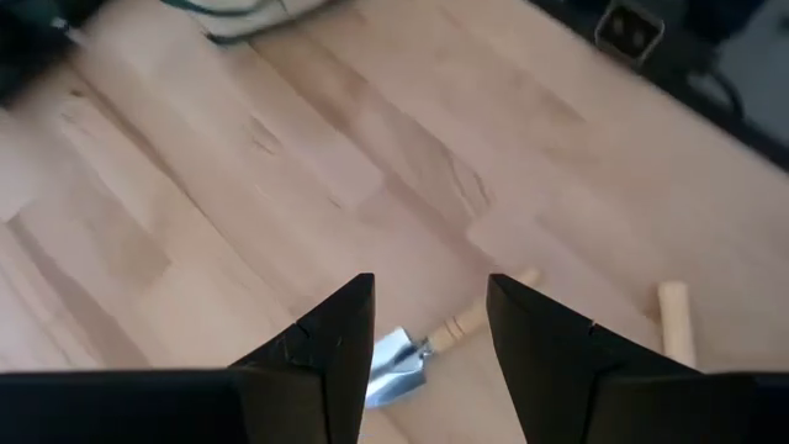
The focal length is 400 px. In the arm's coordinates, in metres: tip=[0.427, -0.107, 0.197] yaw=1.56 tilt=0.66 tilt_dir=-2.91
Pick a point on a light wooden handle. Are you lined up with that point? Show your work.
Light wooden handle: pixel (469, 322)
Spot straight below the gripper: (460, 324)
Offset right in the image ~ 0.006 m
Offset up in the image ~ 0.002 m
Image right, in the arm's axes = (cos(yaw), sin(yaw)) = (cos(1.56), sin(1.56)) = (0.011, 1.000)
Image up, in the arm's axes = (-sin(yaw), cos(yaw)) = (-1.000, 0.011)
Move = offset right * image right + offset up * image up = 0.006 * (0.011, 1.000) + 0.002 * (-1.000, 0.011) = (-0.002, 0.006) m
New position = tip + move = (0.427, -0.107) + (-0.002, 0.006) = (0.425, -0.101) m
Length of the move = sqrt((-0.002)**2 + 0.006**2) = 0.006 m
Lined up (within 0.02 m)? 0.006 < 0.02, so yes
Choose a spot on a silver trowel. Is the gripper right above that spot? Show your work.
Silver trowel: pixel (401, 368)
Spot straight below the gripper: (460, 324)
Offset right in the image ~ -0.045 m
Offset up in the image ~ -0.029 m
Image right, in the arm's axes = (cos(yaw), sin(yaw)) = (cos(1.56), sin(1.56)) = (0.011, 1.000)
Image up, in the arm's axes = (-sin(yaw), cos(yaw)) = (-1.000, 0.011)
Move = offset right * image right + offset up * image up = -0.045 * (0.011, 1.000) + (-0.029) * (-1.000, 0.011) = (0.029, -0.045) m
New position = tip + move = (0.427, -0.107) + (0.029, -0.045) = (0.456, -0.152) m
Length of the move = sqrt(0.029**2 + (-0.045)**2) = 0.054 m
Lined up (within 0.02 m)? 0.054 >= 0.02, so no
